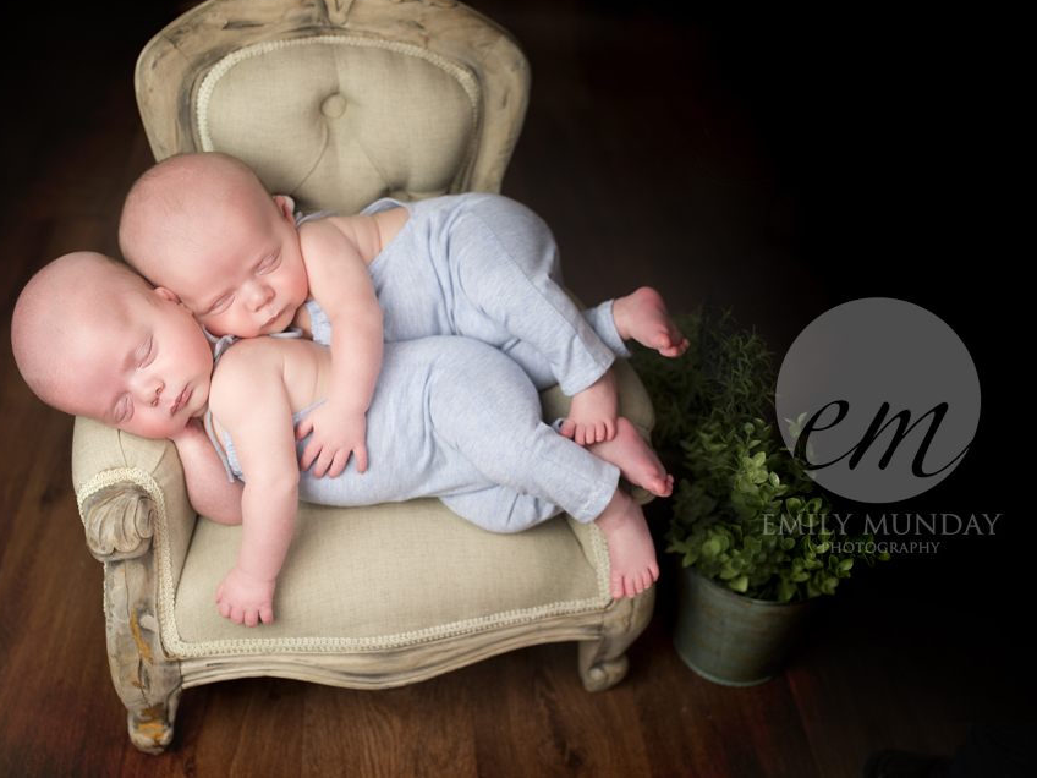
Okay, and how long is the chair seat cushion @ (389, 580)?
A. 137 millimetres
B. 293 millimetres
B.
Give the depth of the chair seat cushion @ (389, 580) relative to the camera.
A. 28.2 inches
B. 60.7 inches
A.
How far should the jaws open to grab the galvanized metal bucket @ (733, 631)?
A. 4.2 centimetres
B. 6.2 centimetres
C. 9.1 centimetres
C.
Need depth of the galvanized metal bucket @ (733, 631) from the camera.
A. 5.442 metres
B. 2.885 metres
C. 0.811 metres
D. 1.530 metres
C.
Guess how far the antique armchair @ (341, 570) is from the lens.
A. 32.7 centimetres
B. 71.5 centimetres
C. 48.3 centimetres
B.
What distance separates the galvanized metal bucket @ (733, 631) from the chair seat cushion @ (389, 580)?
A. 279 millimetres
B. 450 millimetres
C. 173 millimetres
A.
